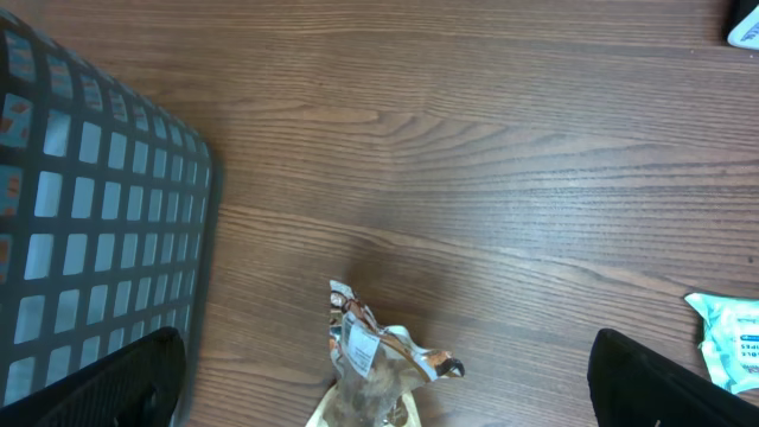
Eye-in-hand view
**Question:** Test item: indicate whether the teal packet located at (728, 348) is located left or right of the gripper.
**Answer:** right

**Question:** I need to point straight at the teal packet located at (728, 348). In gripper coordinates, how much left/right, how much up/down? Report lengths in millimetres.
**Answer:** right 303, then down 178

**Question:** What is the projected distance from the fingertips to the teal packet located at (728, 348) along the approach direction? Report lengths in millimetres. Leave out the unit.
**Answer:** 178

